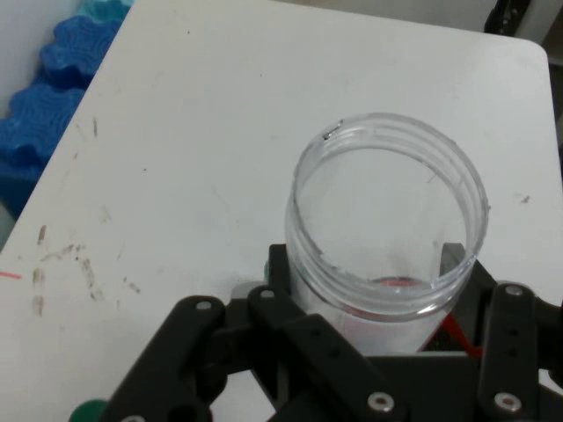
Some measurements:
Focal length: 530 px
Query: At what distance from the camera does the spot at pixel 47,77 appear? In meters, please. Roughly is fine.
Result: 0.77 m
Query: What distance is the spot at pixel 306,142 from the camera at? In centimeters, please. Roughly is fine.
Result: 65 cm
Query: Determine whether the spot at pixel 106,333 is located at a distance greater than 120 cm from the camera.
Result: No
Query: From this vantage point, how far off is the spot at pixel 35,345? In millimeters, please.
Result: 510 mm
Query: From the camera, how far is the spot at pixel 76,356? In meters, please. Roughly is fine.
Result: 0.51 m
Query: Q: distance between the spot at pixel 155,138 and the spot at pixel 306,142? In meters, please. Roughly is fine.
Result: 0.18 m
